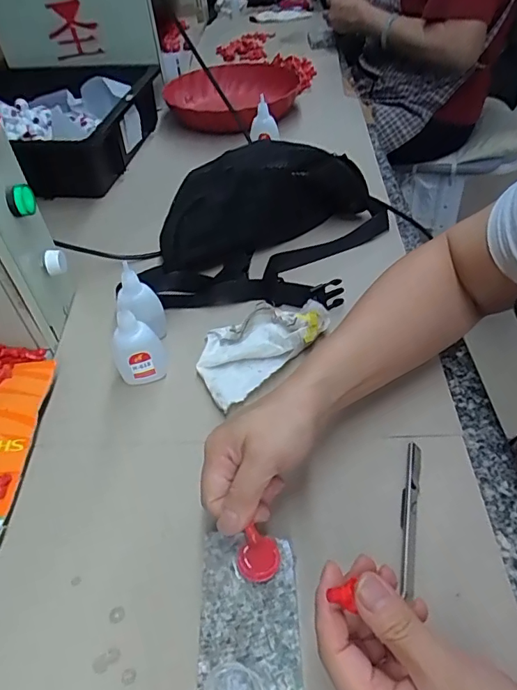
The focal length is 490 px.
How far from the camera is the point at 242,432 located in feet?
1.060

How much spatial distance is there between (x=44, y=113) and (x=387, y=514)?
85.7cm

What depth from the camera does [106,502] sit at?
0.383 m

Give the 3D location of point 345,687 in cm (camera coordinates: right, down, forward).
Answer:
(4.1, 16.0, 22.9)

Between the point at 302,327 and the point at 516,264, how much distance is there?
0.628ft

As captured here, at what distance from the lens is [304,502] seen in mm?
388

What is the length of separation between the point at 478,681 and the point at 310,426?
15.9 cm

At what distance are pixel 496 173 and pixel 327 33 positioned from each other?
0.580m

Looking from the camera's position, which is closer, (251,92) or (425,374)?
(425,374)

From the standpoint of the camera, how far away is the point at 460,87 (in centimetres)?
121.0

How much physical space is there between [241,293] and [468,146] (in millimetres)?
1086

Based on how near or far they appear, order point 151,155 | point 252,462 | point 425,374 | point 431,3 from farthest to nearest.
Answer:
point 431,3, point 151,155, point 425,374, point 252,462

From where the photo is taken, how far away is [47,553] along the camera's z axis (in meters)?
0.357

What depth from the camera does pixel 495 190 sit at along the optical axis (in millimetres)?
1313

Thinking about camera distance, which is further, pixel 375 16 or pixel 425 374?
pixel 375 16

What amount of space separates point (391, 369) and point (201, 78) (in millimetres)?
881

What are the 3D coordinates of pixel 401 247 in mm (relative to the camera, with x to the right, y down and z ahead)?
(178, -121, 612)

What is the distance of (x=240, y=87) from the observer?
41.89 inches

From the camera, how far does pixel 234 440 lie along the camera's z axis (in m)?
0.324

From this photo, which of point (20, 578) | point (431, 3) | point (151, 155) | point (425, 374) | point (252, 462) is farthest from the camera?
point (431, 3)

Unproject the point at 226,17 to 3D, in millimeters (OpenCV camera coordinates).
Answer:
(-112, -1128, 1692)

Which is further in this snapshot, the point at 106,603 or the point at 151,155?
the point at 151,155

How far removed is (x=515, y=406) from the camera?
833 mm
